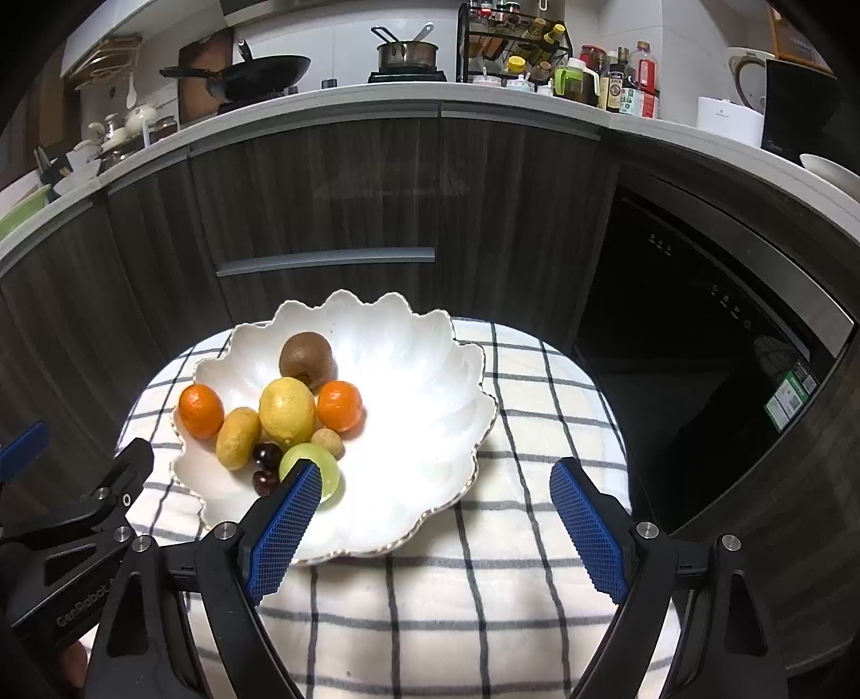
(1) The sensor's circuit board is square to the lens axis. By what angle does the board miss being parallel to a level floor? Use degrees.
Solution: 50°.
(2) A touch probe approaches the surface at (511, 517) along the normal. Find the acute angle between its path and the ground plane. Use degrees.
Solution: 90°.
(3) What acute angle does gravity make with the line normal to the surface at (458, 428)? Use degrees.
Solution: 55°.
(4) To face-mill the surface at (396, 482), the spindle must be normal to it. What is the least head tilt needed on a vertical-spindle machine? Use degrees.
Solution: 11°.
